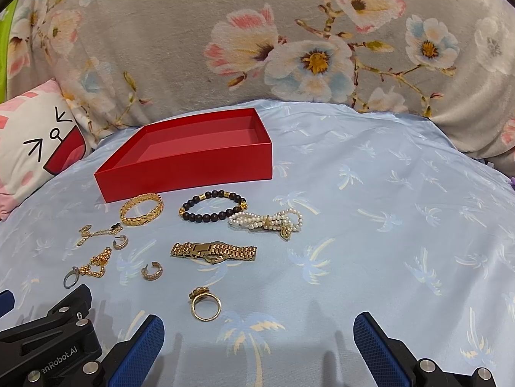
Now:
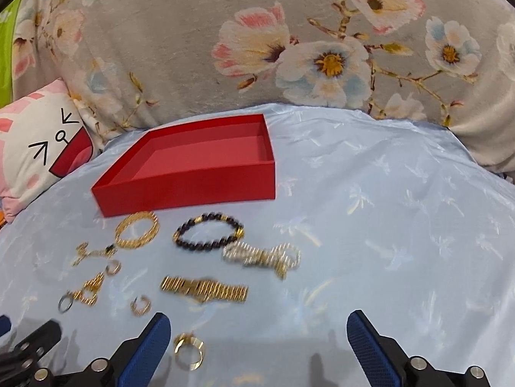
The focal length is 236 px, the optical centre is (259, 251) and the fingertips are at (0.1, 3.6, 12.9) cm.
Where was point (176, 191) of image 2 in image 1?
[178, 173]
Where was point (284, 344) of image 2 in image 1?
[296, 293]
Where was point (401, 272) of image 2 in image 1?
[393, 234]
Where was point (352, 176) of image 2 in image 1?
[341, 159]
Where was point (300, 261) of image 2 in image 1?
[302, 224]
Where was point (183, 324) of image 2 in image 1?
[198, 282]
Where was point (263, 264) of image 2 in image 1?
[268, 228]
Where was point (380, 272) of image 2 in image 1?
[374, 233]
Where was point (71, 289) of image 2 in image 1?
[77, 266]
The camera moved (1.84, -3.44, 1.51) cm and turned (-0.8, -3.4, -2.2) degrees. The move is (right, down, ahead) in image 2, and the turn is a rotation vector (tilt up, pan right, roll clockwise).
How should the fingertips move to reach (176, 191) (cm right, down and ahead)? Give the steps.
Same point in image 1: (178, 173)
Lens distortion: too large to triangulate
Depth by eye ≈ 26.1 cm
Right of the camera ≈ -9.8 cm
Down from the camera ≈ -7.2 cm
Offset = (right, down, depth) - fingertips = (-9.8, -7.2, 26.1) - (0.1, 3.6, 12.9) = (-9.9, -10.8, 13.2) cm
Between the fingers? no
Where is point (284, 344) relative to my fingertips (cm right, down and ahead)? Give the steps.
Same point in image 1: (296, 293)
Lens distortion: too large to triangulate
Depth by eye ≈ 15.1 cm
Right of the camera ≈ 1.7 cm
Down from the camera ≈ 6.3 cm
Offset = (right, down, depth) - fingertips = (1.7, 6.3, 15.1) - (0.1, 3.6, 12.9) = (1.6, 2.7, 2.2) cm
Between the fingers? no
